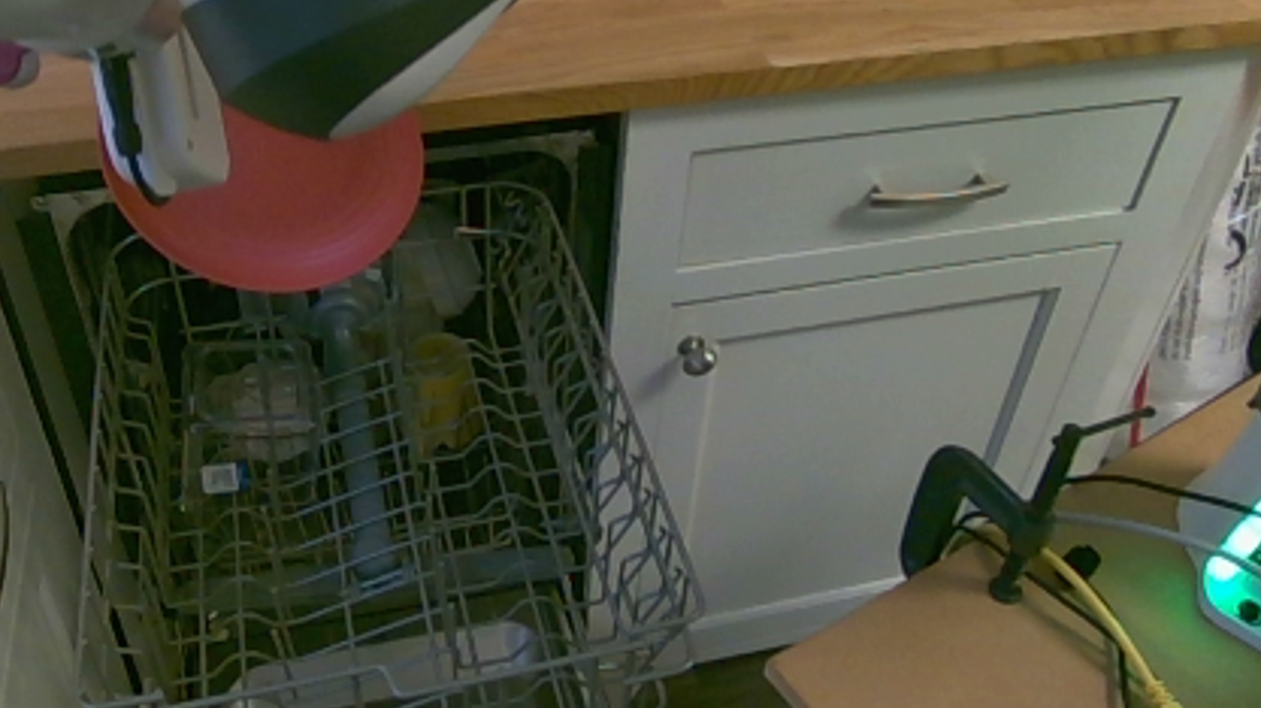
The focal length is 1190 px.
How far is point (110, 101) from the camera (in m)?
0.508
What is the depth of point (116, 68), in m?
0.506
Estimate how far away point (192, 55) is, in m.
0.565
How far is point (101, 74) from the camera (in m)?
0.523
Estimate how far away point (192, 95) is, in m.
0.558
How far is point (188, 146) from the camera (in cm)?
54.3
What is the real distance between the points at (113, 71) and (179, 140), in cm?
4.4
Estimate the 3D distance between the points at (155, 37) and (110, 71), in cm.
2.8
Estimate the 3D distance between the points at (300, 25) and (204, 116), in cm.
21.7
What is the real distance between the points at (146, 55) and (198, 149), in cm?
5.3
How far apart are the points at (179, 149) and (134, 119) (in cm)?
2.8
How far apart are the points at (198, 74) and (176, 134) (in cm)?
5.3
